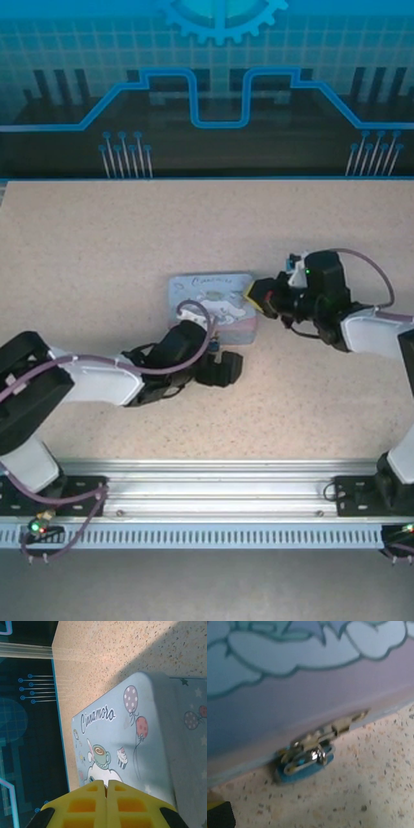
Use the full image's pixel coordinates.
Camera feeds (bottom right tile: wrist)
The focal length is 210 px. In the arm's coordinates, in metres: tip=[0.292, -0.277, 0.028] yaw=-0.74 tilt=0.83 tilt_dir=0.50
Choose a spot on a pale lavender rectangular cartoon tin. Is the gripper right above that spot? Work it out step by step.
Pale lavender rectangular cartoon tin: at (318, 687)
Spot straight below the gripper: (320, 810)
Offset right in the picture ≈ -0.024 m
Offset up in the picture ≈ 0.026 m
Picture right, in the arm's axes = (cos(yaw), sin(yaw)) = (cos(-0.74), sin(-0.74)) = (0.738, -0.674)
Picture up, in the arm's axes = (-sin(yaw), cos(yaw)) = (0.674, 0.738)
Move = offset right × picture right + offset up × picture up = -0.024 × (0.738, -0.674) + 0.026 × (0.674, 0.738) = (0.000, 0.035) m
Goal = tip + move = (0.292, -0.277) + (0.000, 0.035) = (0.292, -0.242) m
Length of the move = √(0.000² + 0.035²) = 0.035 m
Lined up (within 0.02 m)? 0.035 ≥ 0.02, so no
